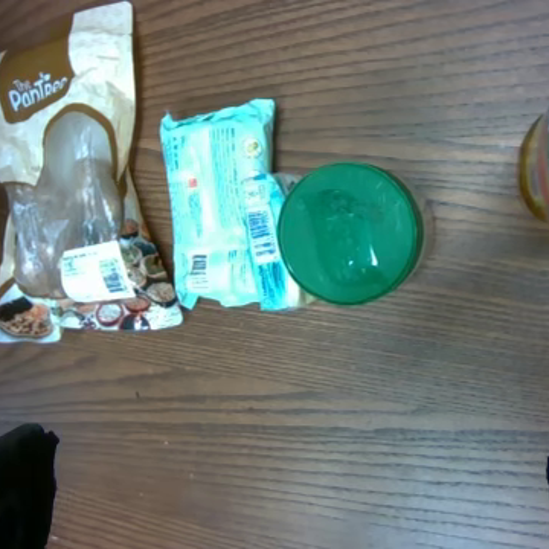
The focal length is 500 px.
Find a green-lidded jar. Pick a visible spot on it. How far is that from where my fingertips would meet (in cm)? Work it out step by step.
Where the fingertips would meet: pixel (313, 453), depth ≈ 9.5 cm
Green-lidded jar: pixel (354, 221), depth ≈ 22.3 cm
Ahead = object depth - fingertip depth = 22.3 - 9.5 = 12.8 cm
Right of the fingertips ≈ 1.8 cm
Down from the fingertips ≈ -5.8 cm
Total distance = √(ahead² + right² + down²) = √(12.8² + 1.8² + (-5.8)²) = 14.2 cm
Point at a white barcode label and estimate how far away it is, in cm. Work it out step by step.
Position in the image: (96, 281)
Edge pixels: (89, 246), (100, 300)
Apparent size = √((100 - 89)² + (300 - 246)²) = 55 px
True size ≈ 3.7 cm
Distance = focal length · true size / apparent size = 500 · 3.7 / 55 = 33.6 cm
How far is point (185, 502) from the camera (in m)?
0.371
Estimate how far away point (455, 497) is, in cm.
30.6
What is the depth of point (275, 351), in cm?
33.4
